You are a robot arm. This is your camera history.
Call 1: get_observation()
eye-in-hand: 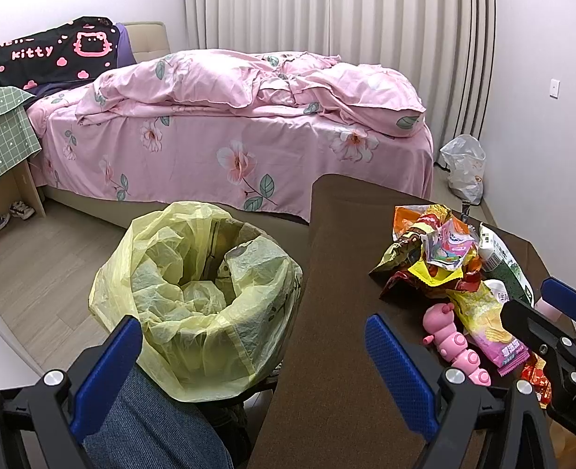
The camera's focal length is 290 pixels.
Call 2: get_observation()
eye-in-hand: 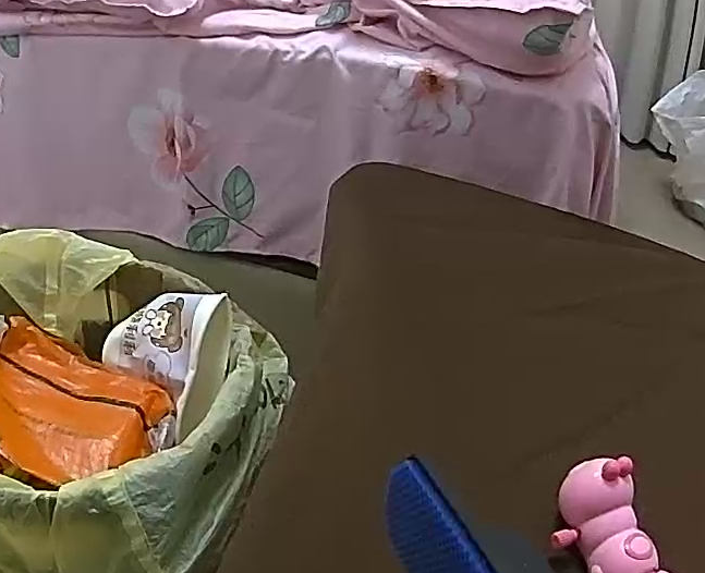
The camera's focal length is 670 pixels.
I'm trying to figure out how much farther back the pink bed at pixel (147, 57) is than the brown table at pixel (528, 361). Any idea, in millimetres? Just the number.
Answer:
310
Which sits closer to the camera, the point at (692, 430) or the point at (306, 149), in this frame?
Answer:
point at (692, 430)
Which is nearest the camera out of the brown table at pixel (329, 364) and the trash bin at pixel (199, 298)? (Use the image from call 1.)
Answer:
brown table
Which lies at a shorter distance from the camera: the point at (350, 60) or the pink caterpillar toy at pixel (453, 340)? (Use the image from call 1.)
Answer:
pink caterpillar toy at pixel (453, 340)
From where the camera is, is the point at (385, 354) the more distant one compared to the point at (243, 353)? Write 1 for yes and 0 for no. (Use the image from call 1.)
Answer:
0
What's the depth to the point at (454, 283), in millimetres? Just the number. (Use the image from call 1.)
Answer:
268
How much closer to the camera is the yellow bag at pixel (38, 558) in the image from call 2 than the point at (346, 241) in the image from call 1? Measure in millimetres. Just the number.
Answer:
106
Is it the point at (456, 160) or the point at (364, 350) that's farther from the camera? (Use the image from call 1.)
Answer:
point at (456, 160)
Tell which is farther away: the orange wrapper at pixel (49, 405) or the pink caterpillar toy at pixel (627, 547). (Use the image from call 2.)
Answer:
orange wrapper
